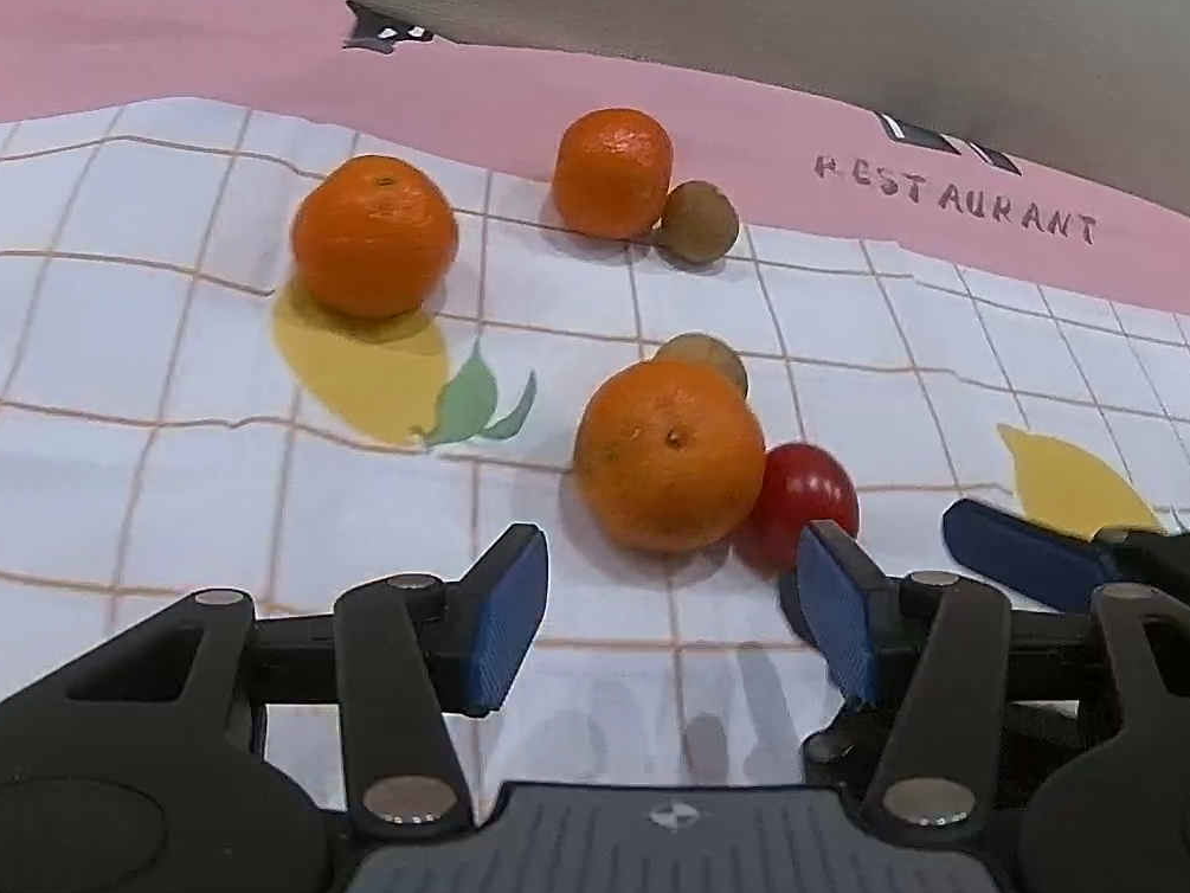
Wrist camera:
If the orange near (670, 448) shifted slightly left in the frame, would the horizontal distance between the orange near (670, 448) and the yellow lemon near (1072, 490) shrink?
no

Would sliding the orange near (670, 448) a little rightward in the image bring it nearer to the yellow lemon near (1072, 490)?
yes

